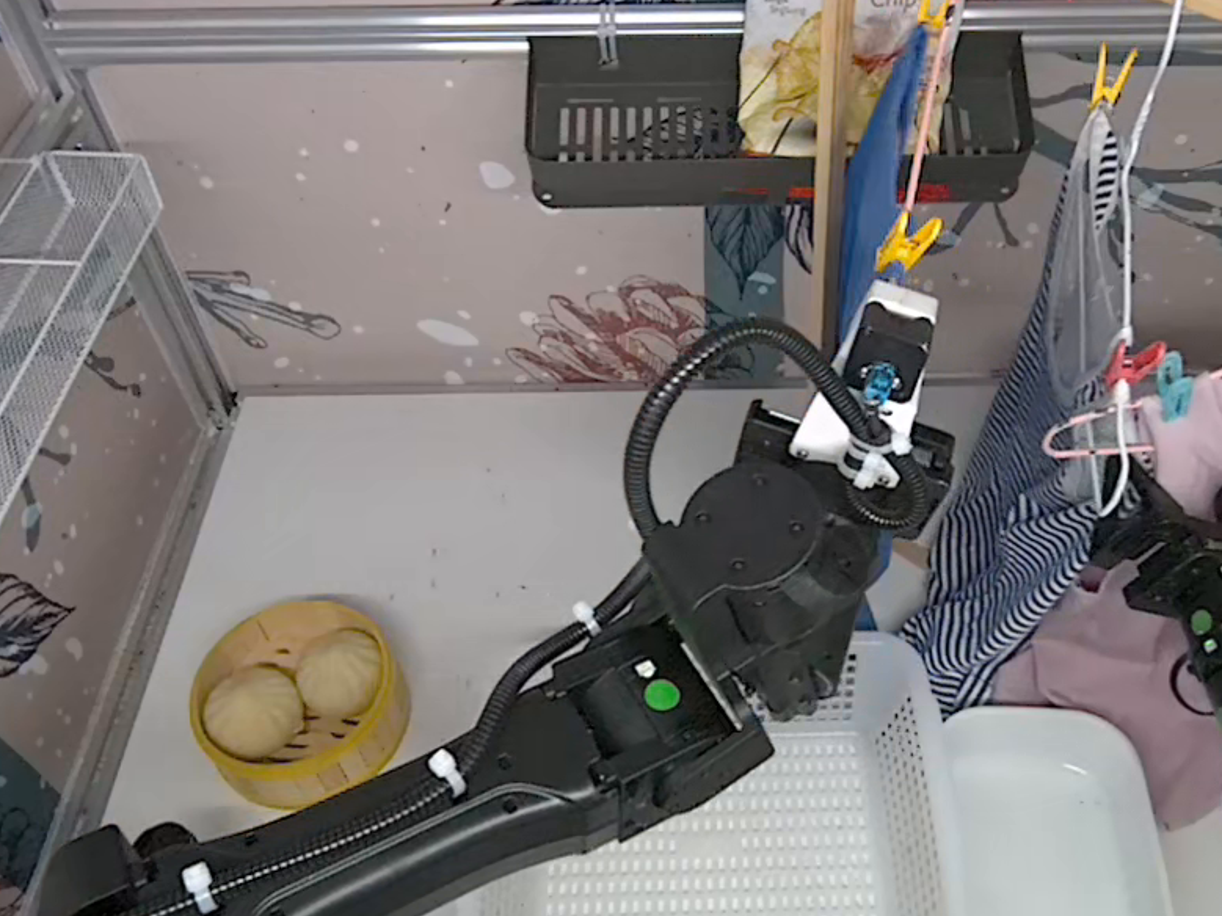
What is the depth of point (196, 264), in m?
1.150
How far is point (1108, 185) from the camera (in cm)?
85.6
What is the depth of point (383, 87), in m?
1.027
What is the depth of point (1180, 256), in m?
1.199
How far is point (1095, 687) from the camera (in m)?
0.974
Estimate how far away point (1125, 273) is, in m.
0.668
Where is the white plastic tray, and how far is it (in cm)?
(1053, 901), 88.2 cm
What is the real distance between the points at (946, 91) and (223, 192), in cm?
68.1
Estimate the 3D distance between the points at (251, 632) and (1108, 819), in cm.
73.5
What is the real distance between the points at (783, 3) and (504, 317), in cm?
49.1
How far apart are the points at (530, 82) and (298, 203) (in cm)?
31.4
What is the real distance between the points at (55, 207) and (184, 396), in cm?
33.2
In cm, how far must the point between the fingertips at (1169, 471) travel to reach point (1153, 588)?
11.0
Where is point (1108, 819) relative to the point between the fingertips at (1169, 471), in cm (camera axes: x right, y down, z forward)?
1.1, 28.0, 14.8
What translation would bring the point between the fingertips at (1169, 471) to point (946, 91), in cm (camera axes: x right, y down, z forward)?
-12.5, -29.9, 12.1
